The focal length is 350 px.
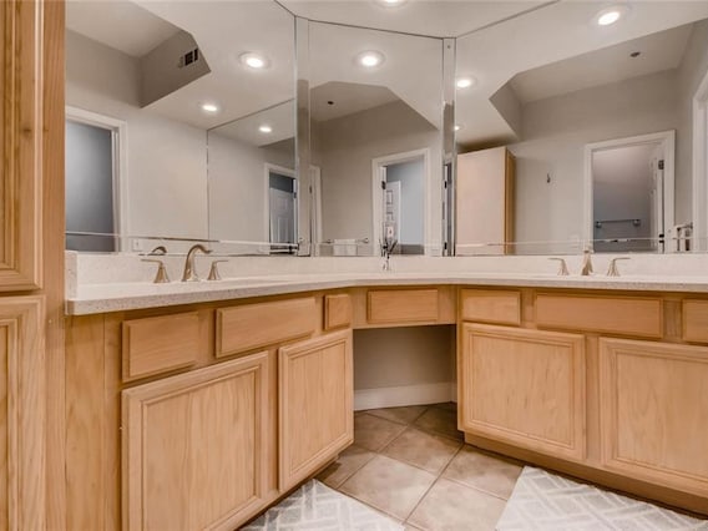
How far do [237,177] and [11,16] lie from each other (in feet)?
3.61

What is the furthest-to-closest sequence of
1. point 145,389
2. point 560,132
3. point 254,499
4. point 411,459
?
point 560,132 > point 411,459 > point 254,499 > point 145,389

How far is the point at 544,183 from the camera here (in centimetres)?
203

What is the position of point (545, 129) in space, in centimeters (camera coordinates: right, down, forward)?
(115, -82, 204)

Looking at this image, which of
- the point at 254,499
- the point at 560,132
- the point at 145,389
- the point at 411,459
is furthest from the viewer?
the point at 560,132

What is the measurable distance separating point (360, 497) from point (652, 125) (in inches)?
89.4

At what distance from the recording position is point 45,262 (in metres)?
0.79

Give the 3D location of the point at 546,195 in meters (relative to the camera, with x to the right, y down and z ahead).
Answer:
(1.15, -0.42, 2.02)

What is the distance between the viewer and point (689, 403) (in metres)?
1.19

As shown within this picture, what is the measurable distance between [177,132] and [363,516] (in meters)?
1.76

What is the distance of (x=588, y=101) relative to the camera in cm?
190

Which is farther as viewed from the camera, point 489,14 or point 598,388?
point 489,14

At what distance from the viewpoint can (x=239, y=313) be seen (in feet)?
3.64

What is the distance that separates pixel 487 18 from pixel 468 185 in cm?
98

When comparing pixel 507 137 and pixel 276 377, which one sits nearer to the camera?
pixel 276 377

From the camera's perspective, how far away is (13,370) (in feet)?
2.44

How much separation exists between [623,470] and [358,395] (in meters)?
1.41

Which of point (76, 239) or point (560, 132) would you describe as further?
point (560, 132)

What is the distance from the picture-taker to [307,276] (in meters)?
1.95

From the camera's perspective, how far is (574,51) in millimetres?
1947

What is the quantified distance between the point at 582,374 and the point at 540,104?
62.1 inches

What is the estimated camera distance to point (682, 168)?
165 centimetres

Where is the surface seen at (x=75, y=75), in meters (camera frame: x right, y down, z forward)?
(-0.98, -0.67, 1.28)
